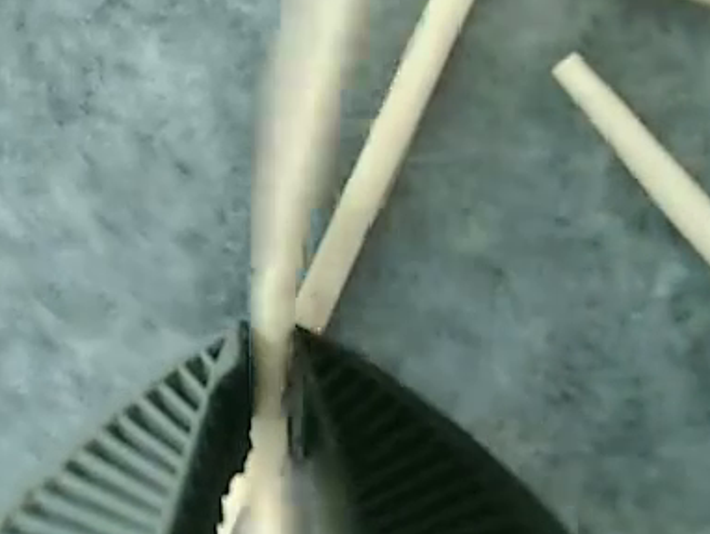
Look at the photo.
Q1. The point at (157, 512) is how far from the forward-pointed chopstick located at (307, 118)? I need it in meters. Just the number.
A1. 0.083

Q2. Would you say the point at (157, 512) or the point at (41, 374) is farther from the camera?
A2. point at (41, 374)

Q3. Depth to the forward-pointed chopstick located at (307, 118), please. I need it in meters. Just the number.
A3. 0.154

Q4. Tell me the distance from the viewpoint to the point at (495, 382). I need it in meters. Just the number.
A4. 0.168

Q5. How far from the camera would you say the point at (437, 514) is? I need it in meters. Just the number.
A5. 0.091

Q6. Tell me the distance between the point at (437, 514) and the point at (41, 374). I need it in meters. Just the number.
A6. 0.104

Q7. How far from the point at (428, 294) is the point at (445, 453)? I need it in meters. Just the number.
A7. 0.064

